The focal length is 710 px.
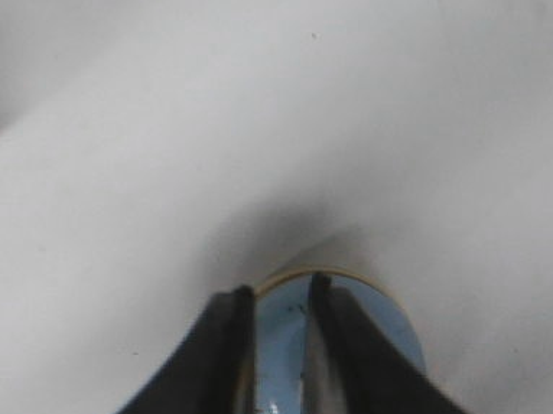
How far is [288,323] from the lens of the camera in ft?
0.628

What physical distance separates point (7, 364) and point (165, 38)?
110 mm

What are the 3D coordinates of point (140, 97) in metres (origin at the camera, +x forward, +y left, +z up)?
(0.220, 0.043, 0.034)

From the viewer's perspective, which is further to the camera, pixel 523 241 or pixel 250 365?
pixel 523 241

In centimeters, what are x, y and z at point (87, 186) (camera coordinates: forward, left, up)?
(21.8, 5.8, 0.6)

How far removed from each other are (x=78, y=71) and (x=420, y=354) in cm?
13.4

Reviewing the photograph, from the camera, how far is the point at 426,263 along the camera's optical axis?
0.726 ft

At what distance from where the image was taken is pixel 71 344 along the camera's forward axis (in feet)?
0.710

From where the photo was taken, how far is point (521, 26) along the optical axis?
0.747ft

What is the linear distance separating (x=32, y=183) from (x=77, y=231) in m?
0.020

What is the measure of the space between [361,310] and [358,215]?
0.350 feet

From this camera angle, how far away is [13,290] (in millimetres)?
216

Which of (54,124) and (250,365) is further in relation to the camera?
(54,124)

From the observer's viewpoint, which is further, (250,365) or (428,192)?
(428,192)

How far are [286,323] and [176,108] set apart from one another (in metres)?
0.077

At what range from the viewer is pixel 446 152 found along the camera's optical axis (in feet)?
0.734

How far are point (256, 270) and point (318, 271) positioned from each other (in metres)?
0.019

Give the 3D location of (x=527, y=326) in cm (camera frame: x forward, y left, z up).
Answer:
(22.2, -7.8, -3.7)

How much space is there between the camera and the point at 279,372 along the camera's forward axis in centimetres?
18.7

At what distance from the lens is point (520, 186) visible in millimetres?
224

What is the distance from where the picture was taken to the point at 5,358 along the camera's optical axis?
215mm
